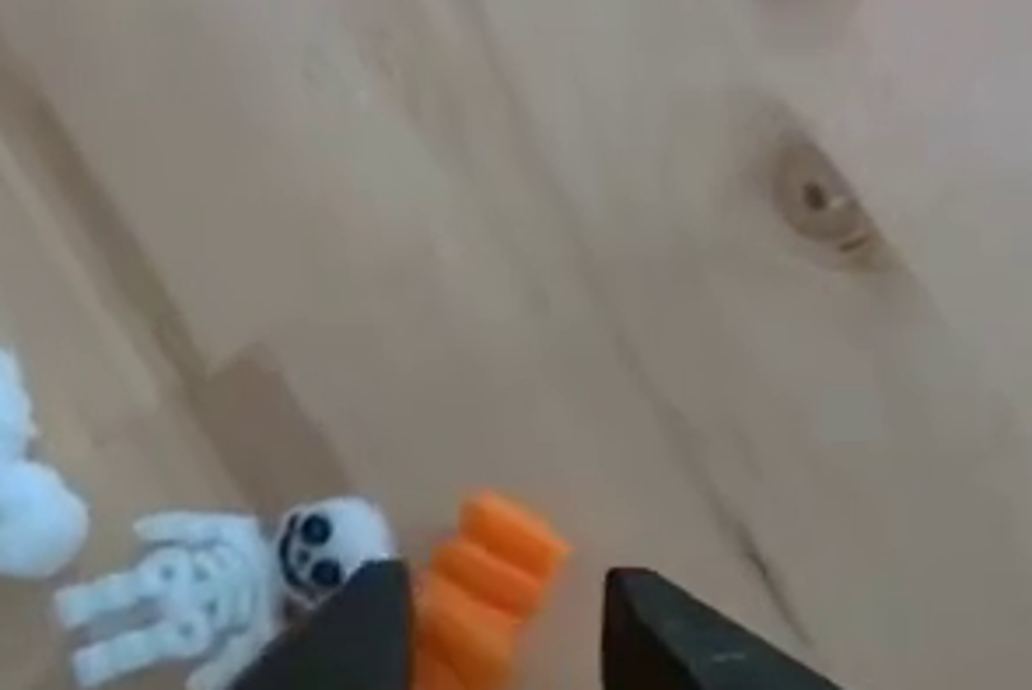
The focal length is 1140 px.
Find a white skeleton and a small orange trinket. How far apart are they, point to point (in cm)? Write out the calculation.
White skeleton: pixel (208, 590), depth ≈ 11.6 cm
Small orange trinket: pixel (477, 614), depth ≈ 11.5 cm
Difference across the image ≈ 2.8 cm
Depth difference = 11.6 - 11.5 = 0.1 cm
Distance = sqrt(difference across the image^2 + depth difference^2) = sqrt(2.8^2 + 0.1^2) = 2.8 cm
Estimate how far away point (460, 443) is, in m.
0.125
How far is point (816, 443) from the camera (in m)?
0.122
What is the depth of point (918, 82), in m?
0.126
